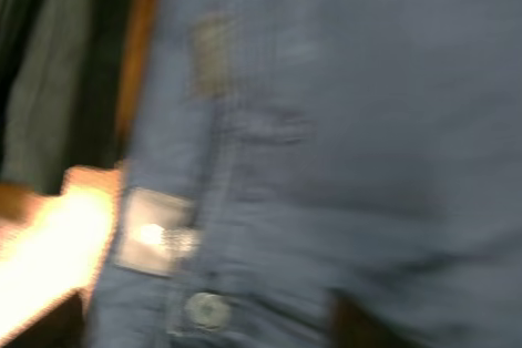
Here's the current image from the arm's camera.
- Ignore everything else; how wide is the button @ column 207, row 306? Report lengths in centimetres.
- Approximately 2.3 cm.
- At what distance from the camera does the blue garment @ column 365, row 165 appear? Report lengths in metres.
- Somewhere near 0.186 m.
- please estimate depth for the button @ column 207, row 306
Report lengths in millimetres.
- Depth: 194 mm.
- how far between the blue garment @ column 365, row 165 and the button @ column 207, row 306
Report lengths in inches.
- The distance is about 4.4 in.
